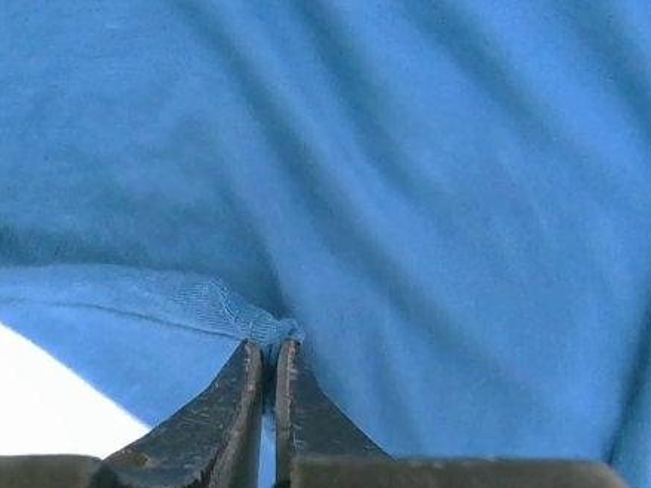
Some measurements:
What's the range from the camera to point column 316, row 316?
=> 19.7 cm
Quick check: how far is point column 80, row 230 from point column 527, row 444?
=> 18.0 cm
Verify: point column 190, row 410 has smaller depth from the camera than point column 528, row 424.
=> Yes
Which one is more in the foreground, point column 527, row 444 or point column 153, row 141?
=> Point column 153, row 141
Point column 392, row 52 is how far from the camera?
=> 17.3 cm
How far apart are point column 316, row 316 and point column 190, row 410 in real space, point to point?
=> 10.4 cm
